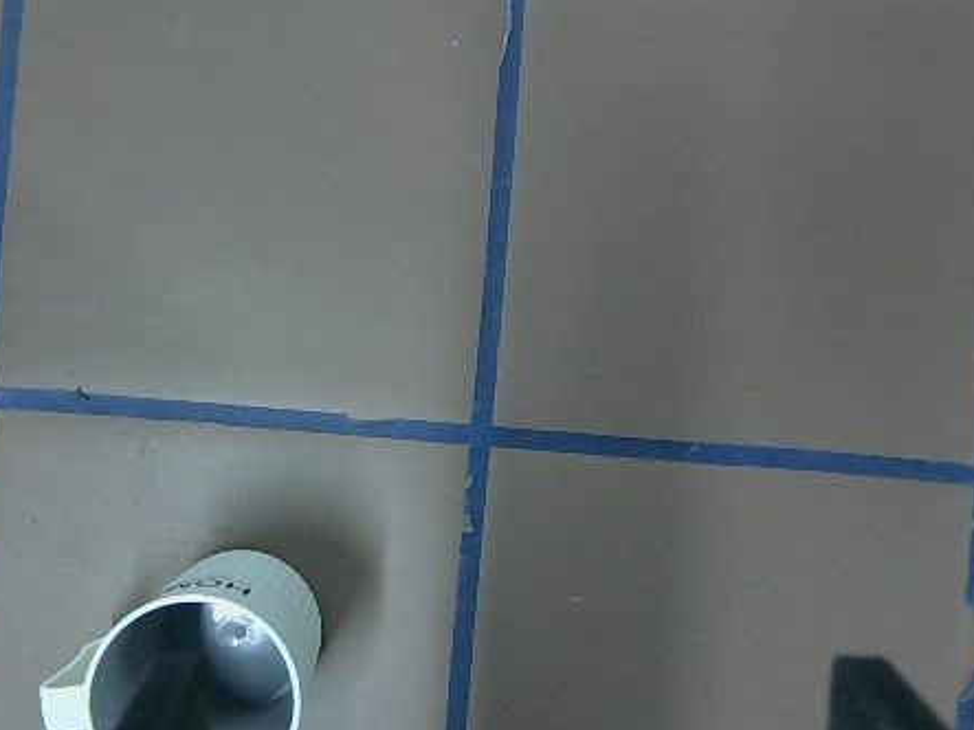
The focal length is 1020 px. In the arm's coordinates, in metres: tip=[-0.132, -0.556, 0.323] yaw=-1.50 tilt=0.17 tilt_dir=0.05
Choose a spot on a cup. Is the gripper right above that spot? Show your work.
Cup: at (196, 695)
Where the gripper would land: (463, 478)
Offset right in the image: about -0.044 m
Offset up in the image: about 0.006 m, ignoring height (the point only appears below the landing spot because of the viewpoint)
Image right, in the arm's axes = (cos(yaw), sin(yaw)) = (cos(-1.50), sin(-1.50)) = (0.071, -0.997)
Image up, in the arm's axes = (-sin(yaw), cos(yaw)) = (0.997, 0.071)
Move = offset right * image right + offset up * image up = -0.044 * (0.071, -0.997) + 0.006 * (0.997, 0.071) = (0.003, 0.044) m
Target = tip + move = (-0.132, -0.556) + (0.003, 0.044) = (-0.129, -0.512) m
Distance to move = sqrt(0.003^2 + 0.044^2) = 0.044 m
Lined up (within 0.02 m)? 0.044 >= 0.02, so no
